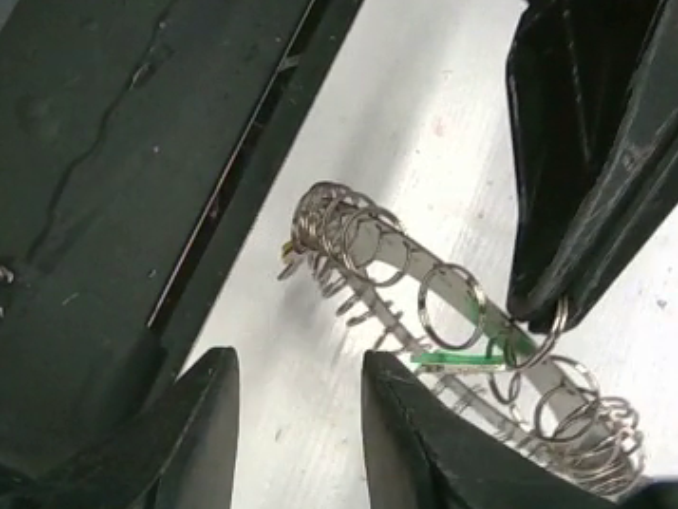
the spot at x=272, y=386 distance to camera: 14.6 inches
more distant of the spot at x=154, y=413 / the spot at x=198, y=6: The spot at x=198, y=6
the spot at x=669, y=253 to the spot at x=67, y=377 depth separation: 2.9 inches
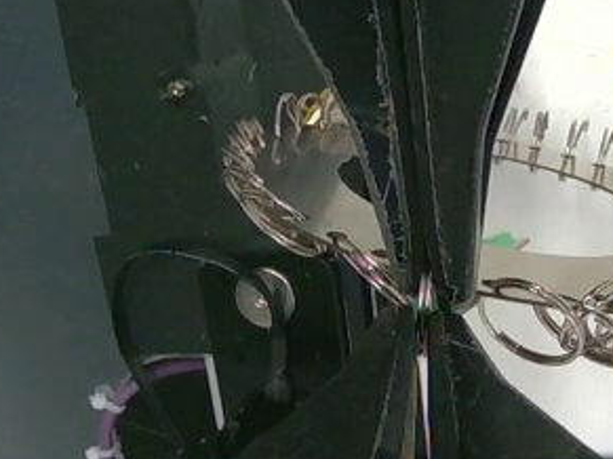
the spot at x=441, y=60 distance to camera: 4.2 inches
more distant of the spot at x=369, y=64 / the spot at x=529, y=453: The spot at x=369, y=64
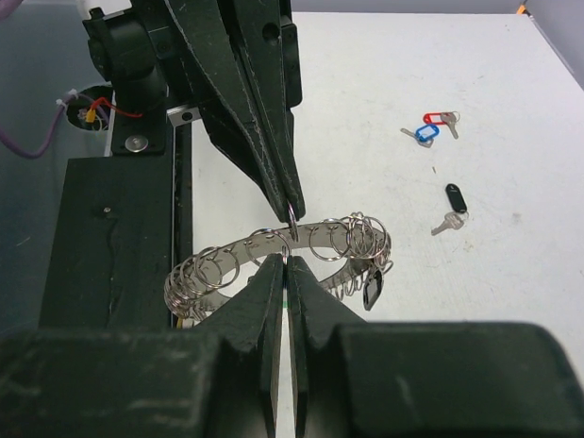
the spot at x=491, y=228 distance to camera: 19.7 inches
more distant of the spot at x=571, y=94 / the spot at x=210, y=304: The spot at x=571, y=94
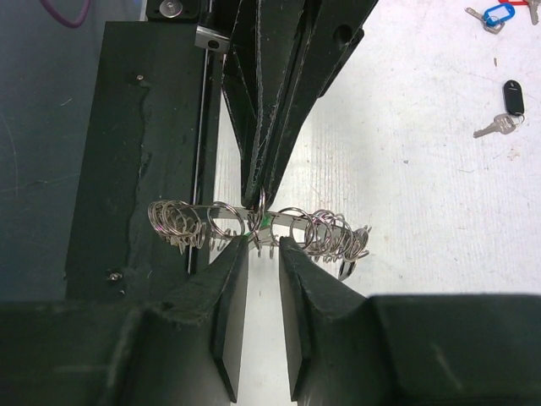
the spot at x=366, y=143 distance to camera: 15.4 inches
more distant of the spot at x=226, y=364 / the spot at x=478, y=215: The spot at x=478, y=215
